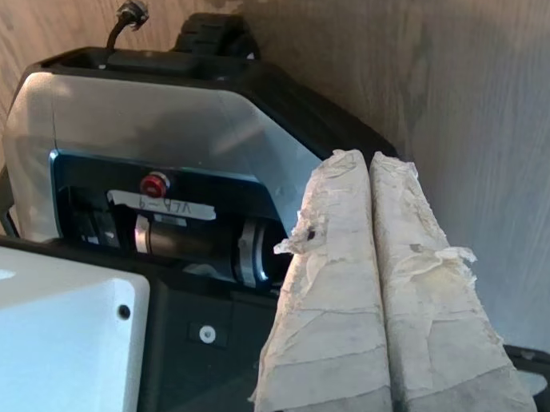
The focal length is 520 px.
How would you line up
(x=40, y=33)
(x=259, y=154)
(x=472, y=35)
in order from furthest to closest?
(x=40, y=33) → (x=472, y=35) → (x=259, y=154)

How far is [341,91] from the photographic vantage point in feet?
2.338

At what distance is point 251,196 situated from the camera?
53.1 cm

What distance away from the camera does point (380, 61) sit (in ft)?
2.197

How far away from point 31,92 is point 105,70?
86 millimetres

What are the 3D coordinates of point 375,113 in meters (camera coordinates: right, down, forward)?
(0.141, -0.129, 0.712)

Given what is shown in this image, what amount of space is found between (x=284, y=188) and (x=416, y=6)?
0.975ft

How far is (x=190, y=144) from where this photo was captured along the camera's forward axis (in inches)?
20.72

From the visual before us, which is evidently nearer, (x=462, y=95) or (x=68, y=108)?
(x=68, y=108)

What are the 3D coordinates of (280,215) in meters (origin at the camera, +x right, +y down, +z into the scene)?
(0.006, 0.010, 0.527)

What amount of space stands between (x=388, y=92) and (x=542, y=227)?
0.294 m

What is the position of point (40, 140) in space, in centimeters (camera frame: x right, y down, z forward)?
(-25.7, -7.3, 59.1)

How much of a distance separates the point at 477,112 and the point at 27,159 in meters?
0.552

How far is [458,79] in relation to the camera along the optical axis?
64.1cm

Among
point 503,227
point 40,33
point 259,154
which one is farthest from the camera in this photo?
point 40,33

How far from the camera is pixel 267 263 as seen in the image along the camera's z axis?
1.840ft

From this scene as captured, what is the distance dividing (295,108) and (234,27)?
0.730ft

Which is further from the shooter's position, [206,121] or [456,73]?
[456,73]

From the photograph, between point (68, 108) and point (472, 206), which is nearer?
point (68, 108)

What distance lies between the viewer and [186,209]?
572mm

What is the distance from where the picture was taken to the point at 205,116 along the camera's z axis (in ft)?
1.646

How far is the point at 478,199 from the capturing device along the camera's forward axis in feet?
2.366

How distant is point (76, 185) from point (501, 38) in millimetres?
530
